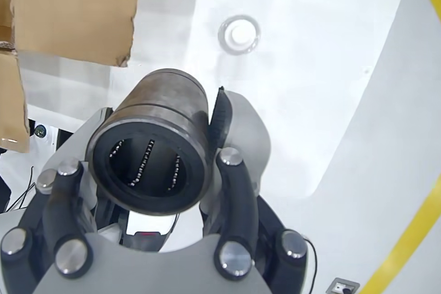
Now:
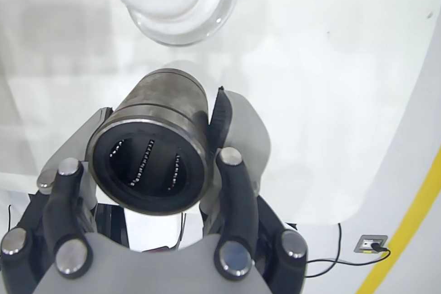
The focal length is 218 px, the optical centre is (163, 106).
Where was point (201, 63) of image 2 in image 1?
[232, 72]
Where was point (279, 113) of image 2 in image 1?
[271, 111]
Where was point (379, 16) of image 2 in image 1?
[334, 66]
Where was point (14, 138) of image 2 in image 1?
[97, 96]
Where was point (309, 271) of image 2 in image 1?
out of view
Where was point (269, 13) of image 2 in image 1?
[274, 53]
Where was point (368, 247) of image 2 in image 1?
[340, 292]
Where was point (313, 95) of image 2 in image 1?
[292, 103]
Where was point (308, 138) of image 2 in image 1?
[286, 131]
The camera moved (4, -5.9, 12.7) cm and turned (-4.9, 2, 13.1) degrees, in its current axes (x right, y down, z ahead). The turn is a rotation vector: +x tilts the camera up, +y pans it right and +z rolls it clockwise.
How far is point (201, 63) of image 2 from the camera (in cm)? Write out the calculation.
In image 1: (232, 72)
Lens distortion: small
Corrected for the turn = (232, 72) rotated by (4.9, -2, -13.1) degrees = (213, 39)
Disparity in y = 39 - 63 = -24 px
Pixels from centre = 39 - 106 = -67 px
Depth = (focal length * move down - pixels from centre * move ahead) / disparity = (218 * (-5.9) - (-67) * 12.7) / (-24) = (-1286.2 - (-850.9)) / (-24) = -435.3 / (-24) = 18.1 cm
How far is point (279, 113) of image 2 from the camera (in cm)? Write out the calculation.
In image 1: (271, 111)
Lens distortion: small
Corrected for the turn = (271, 111) rotated by (4.9, -2, -13.1) degrees = (259, 69)
Disparity in y = 69 - 113 = -44 px
Pixels from centre = 69 - 106 = -37 px
Depth = (focal length * move down - pixels from centre * move ahead) / disparity = (218 * (-5.9) - (-37) * 12.7) / (-44) = (-1286.2 - (-469.9)) / (-44) = -816.3 / (-44) = 18.6 cm
